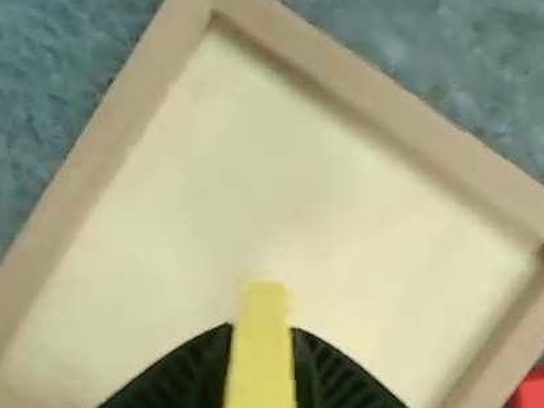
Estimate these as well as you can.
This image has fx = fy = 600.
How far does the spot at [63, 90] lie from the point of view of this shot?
Estimated at 146 mm.
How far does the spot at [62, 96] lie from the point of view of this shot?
Estimated at 146 mm.
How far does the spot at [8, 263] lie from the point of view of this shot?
Estimated at 143 mm.
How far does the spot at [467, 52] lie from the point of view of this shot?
Estimated at 147 mm.
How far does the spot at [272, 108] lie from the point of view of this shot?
Estimated at 145 mm.
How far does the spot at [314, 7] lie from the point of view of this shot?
Estimated at 146 mm.
